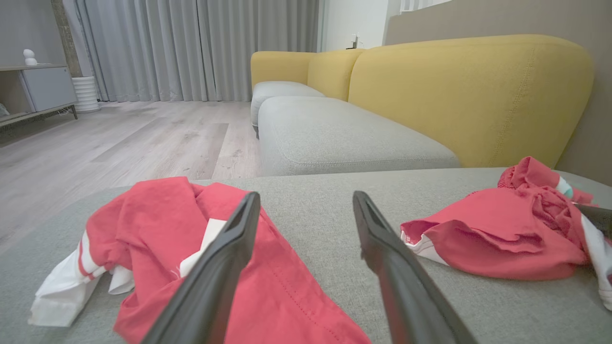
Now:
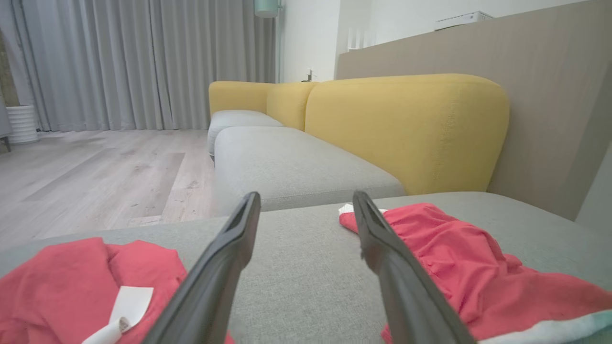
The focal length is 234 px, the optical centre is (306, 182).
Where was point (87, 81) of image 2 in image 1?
[139, 53]
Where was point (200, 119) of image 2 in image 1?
[242, 91]
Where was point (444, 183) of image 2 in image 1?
[507, 158]
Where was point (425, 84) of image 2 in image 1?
[495, 45]
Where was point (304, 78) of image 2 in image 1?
[348, 45]
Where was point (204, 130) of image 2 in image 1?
[245, 102]
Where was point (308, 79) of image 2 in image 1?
[353, 46]
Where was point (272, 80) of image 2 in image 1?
[314, 49]
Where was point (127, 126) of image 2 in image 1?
[176, 97]
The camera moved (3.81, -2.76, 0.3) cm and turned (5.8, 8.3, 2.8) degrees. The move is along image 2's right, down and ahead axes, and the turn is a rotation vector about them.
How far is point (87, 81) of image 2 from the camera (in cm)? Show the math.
In image 1: (139, 53)
Lens distortion: too large to triangulate
Depth ≈ 269.5 cm
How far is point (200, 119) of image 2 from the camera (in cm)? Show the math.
In image 1: (242, 91)
Lens distortion: small
With the camera's turn undone = (242, 91) rotated by (-5.8, -8.3, -2.8) degrees = (203, 117)
Disparity in x = 203 - 200 = 3 px, too small to triangulate
Depth ≈ 331.9 cm
